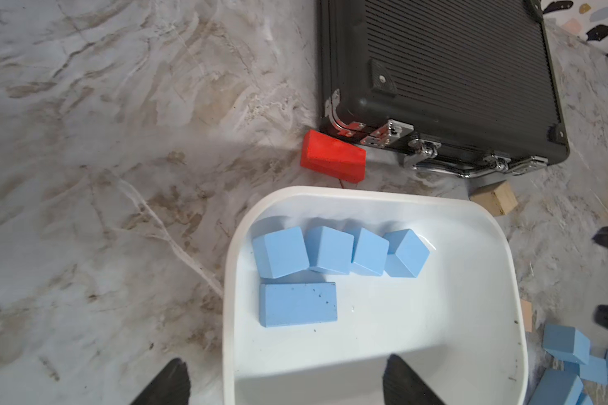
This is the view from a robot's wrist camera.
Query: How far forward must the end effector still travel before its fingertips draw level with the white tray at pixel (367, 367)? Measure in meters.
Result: The white tray at pixel (367, 367) is 0.094 meters ahead.
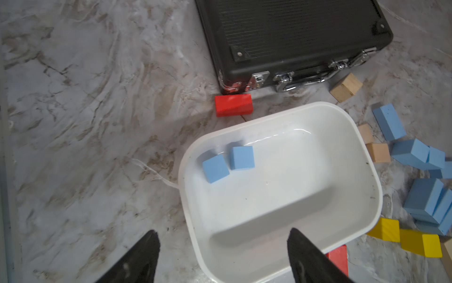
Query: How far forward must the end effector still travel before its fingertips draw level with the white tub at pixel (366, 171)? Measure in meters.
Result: The white tub at pixel (366, 171) is 0.113 meters ahead.
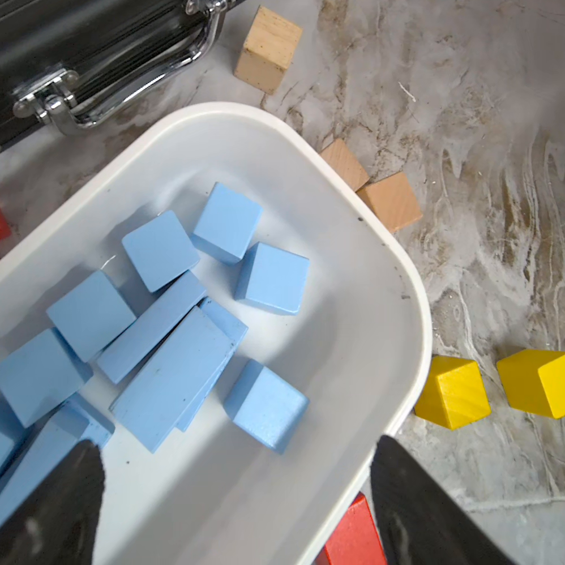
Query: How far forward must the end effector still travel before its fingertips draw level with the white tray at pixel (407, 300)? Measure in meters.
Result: The white tray at pixel (407, 300) is 0.090 meters ahead.
